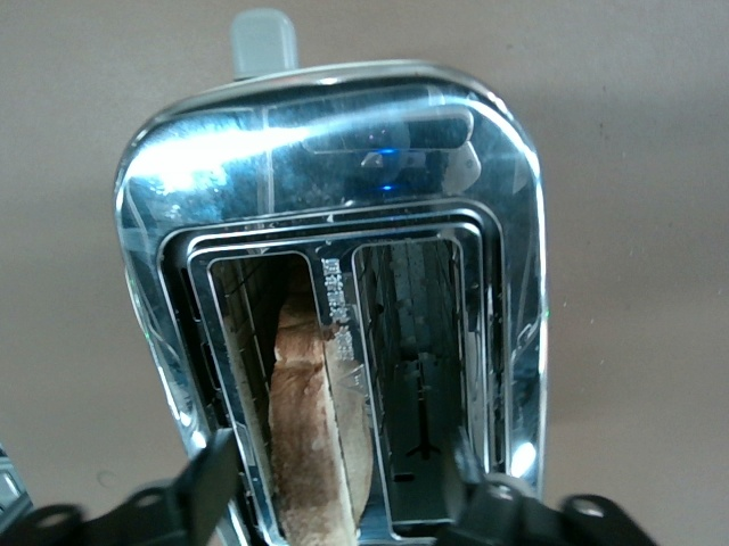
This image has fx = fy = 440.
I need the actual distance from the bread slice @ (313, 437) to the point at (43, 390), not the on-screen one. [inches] 15.2
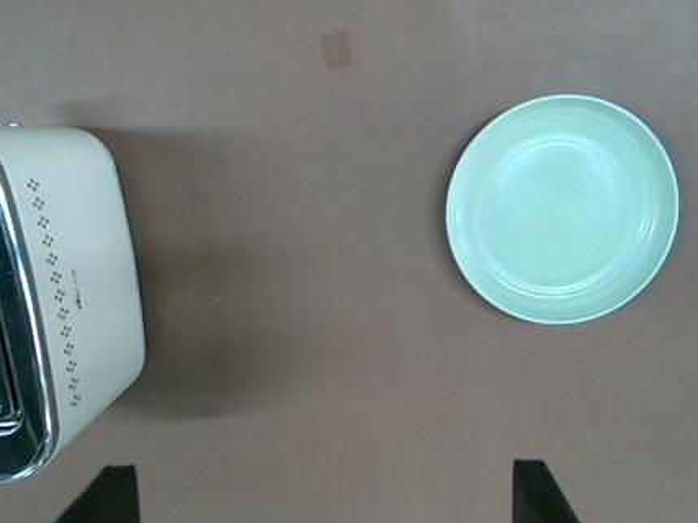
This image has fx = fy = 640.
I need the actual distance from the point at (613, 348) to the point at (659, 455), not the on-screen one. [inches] 4.6
